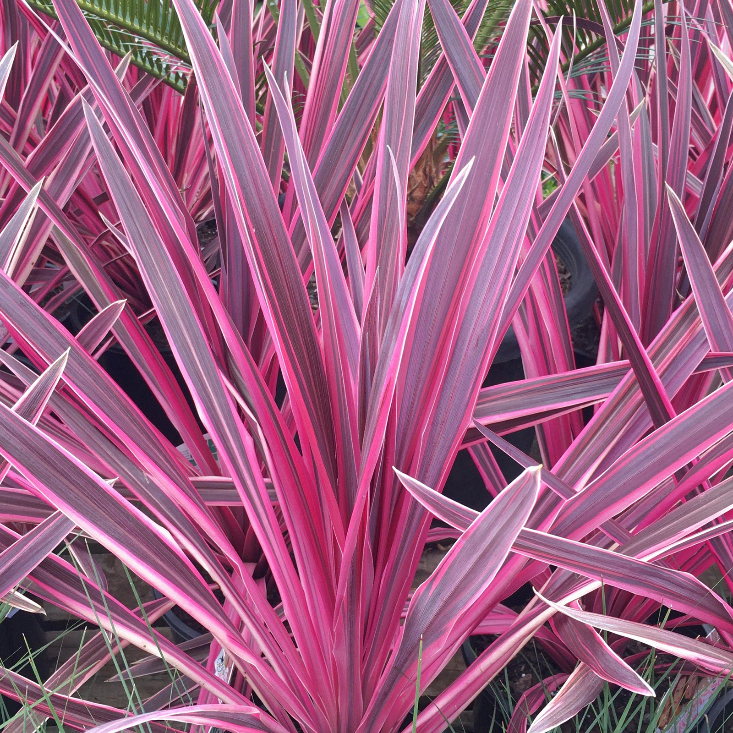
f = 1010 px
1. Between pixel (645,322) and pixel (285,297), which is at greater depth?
pixel (645,322)
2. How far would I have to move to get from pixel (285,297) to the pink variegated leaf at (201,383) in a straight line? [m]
0.104 metres
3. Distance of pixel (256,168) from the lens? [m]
0.807 metres
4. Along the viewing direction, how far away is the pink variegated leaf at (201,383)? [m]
0.841 metres
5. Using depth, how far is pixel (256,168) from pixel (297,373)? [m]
0.167 metres
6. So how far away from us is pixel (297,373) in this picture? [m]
0.812 metres
